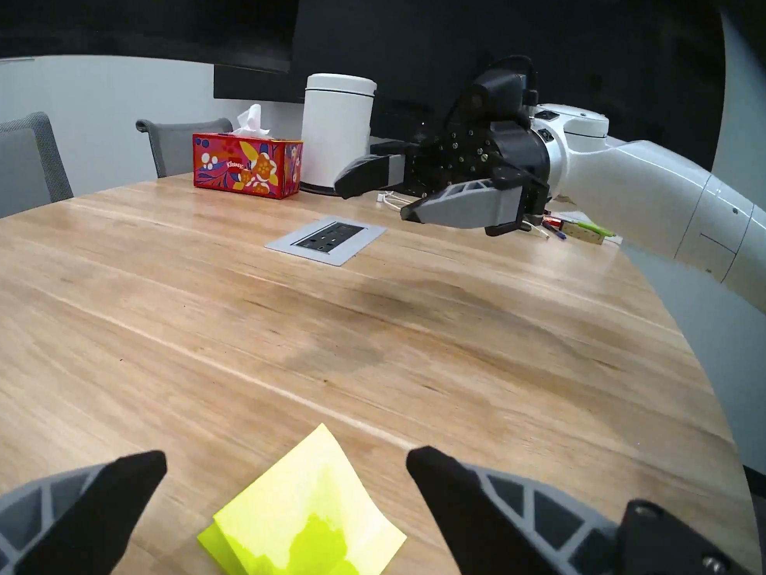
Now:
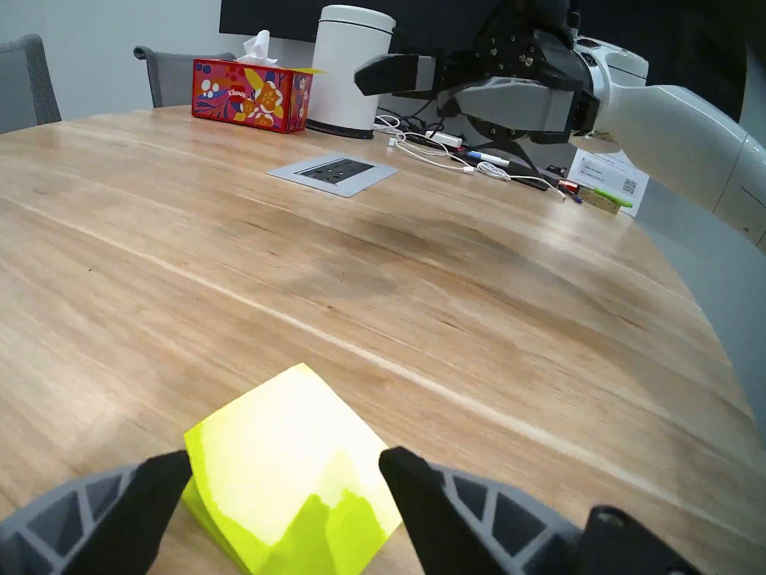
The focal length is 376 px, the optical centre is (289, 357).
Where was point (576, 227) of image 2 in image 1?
[558, 268]
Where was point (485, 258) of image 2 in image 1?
[465, 316]
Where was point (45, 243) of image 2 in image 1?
[78, 334]
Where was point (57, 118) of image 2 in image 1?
[69, 193]
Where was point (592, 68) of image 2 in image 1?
[548, 143]
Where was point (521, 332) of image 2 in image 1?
[495, 389]
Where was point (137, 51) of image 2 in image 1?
[139, 124]
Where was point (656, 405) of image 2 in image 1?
[625, 446]
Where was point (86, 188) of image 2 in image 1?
[107, 275]
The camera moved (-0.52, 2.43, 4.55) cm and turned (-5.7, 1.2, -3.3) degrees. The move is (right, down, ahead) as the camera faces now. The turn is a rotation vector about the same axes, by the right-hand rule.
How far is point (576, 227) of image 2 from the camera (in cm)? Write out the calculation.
Match in image 1: (558, 268)
Lens distortion: too large to triangulate
Estimated depth ≈ 56.0 cm
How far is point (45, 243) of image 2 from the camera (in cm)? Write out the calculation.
Match in image 1: (78, 334)
Lens distortion: too large to triangulate
Estimated depth ≈ 27.1 cm
